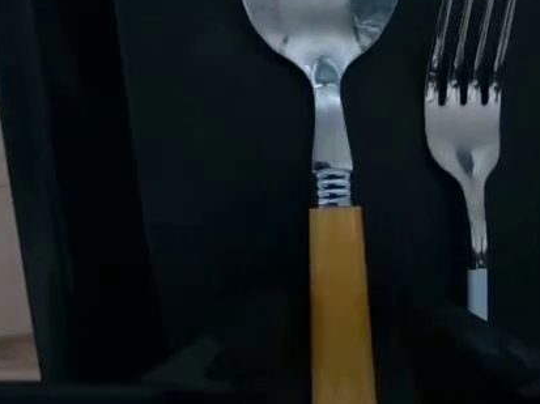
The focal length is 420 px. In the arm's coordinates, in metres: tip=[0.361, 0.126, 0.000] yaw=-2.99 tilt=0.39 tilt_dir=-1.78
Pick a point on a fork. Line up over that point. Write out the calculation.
Fork: at (473, 148)
Going straight down, the gripper lands at: (350, 305)
Offset right in the image ≈ 0.035 m
Offset up in the image ≈ 0.042 m
Image right, in the arm's axes = (cos(yaw), sin(yaw)) = (cos(-2.99), sin(-2.99)) = (-0.989, -0.151)
Image up, in the arm's axes = (-sin(yaw), cos(yaw)) = (0.151, -0.989)
Move = offset right × image right + offset up × image up = 0.035 × (-0.989, -0.151) + 0.042 × (0.151, -0.989) = (-0.028, -0.047) m
Goal = tip + move = (0.361, 0.126) + (-0.028, -0.047) = (0.333, 0.079) m
Distance to move = √((-0.028)² + (-0.047)²) = 0.055 m
Lined up before moving (within 0.02 m)? 0.055 ≥ 0.02, so no
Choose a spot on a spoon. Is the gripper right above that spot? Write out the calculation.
Spoon: at (340, 293)
Going straight down, the gripper lands at: (350, 305)
Offset right in the image ≈ -0.004 m
Offset up in the image ≈ 0.004 m
Image right, in the arm's axes = (cos(yaw), sin(yaw)) = (cos(-2.99), sin(-2.99)) = (-0.989, -0.151)
Image up, in the arm's axes = (-sin(yaw), cos(yaw)) = (0.151, -0.989)
Move = offset right × image right + offset up × image up = -0.004 × (-0.989, -0.151) + 0.004 × (0.151, -0.989) = (0.005, -0.003) m
Goal = tip + move = (0.361, 0.126) + (0.005, -0.003) = (0.366, 0.123) m
Distance to move = √(0.005² + (-0.003)²) = 0.006 m
Lined up (within 0.02 m)? 0.006 < 0.02, so yes
